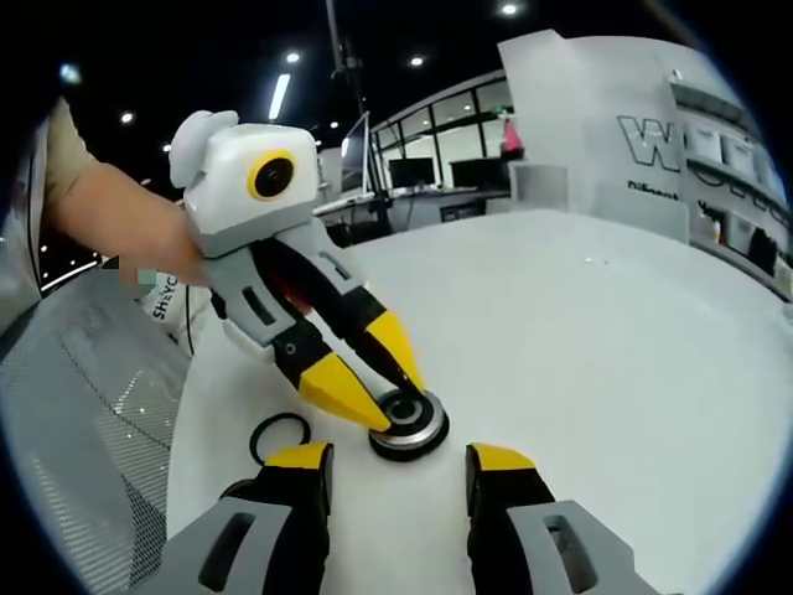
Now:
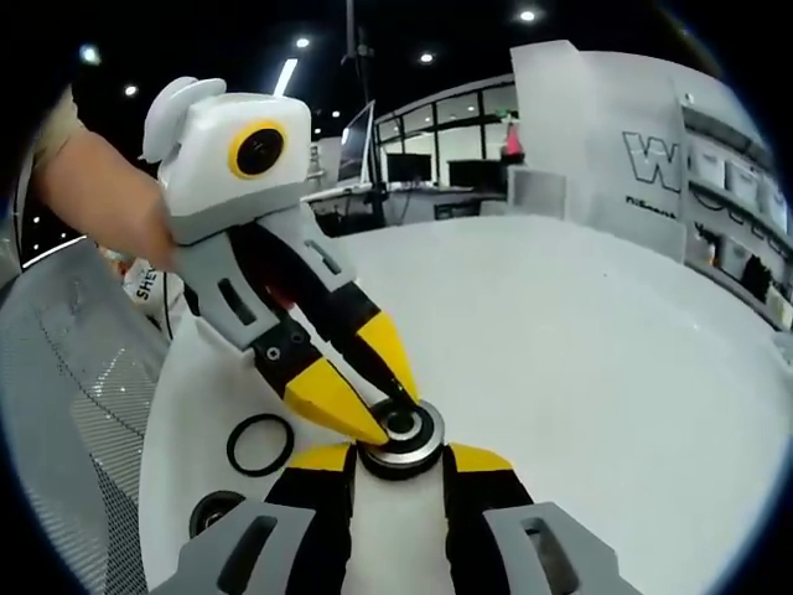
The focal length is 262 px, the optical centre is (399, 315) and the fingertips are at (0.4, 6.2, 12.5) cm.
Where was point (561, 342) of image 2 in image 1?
[562, 330]
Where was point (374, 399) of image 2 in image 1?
[382, 389]
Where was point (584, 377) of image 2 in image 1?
[584, 362]
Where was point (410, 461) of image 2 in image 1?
[411, 442]
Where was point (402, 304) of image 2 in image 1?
[409, 304]
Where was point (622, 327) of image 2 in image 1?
[624, 312]
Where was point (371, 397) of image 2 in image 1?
[378, 387]
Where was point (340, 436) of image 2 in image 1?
[349, 424]
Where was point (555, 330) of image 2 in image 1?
[556, 319]
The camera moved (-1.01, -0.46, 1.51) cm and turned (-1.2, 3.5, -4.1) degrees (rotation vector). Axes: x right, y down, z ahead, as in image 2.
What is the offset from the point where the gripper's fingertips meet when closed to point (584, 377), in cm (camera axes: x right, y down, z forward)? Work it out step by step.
Same point in image 1: (584, 362)
Lens distortion: too large to triangulate
Depth ≈ 15.5 cm
Right of the camera ≈ 13.7 cm
Down from the camera ≈ 4.6 cm
Offset = (right, down, depth) - fingertips = (13.7, 4.6, 15.5) - (0.4, 6.2, 12.5) = (13.3, -1.6, 3.0) cm
Would closing now pinch that exact spot? no
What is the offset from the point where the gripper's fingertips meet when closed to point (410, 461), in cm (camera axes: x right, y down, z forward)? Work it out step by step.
Same point in image 1: (411, 442)
Lens distortion: too large to triangulate
Depth ≈ 10.1 cm
Right of the camera ≈ 0.5 cm
Down from the camera ≈ 6.3 cm
Offset = (right, down, depth) - fingertips = (0.5, 6.3, 10.1) - (0.4, 6.2, 12.5) = (0.1, 0.1, -2.4) cm
Would closing now pinch that exact spot? yes
